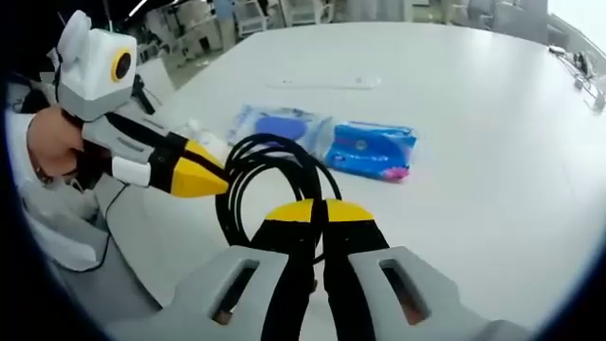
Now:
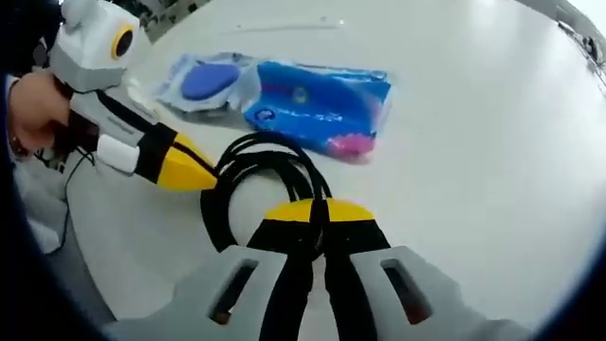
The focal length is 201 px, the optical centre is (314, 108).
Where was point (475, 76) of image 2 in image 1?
[467, 122]
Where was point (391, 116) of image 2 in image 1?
[414, 155]
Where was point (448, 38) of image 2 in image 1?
[449, 93]
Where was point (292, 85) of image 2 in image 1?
[355, 138]
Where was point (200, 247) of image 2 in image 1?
hidden
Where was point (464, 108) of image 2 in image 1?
[458, 146]
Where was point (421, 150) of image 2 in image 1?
[433, 173]
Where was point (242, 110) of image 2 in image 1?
[323, 155]
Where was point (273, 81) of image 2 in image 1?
[343, 136]
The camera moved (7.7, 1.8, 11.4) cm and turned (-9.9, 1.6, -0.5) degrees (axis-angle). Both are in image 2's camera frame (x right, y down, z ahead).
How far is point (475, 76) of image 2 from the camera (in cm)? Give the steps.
Same point in image 1: (467, 122)
Lens distortion: too large to triangulate
Depth ~ 19.5 cm
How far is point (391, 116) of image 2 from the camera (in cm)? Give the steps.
Same point in image 1: (414, 155)
Lens distortion: too large to triangulate
Depth ~ 18.1 cm
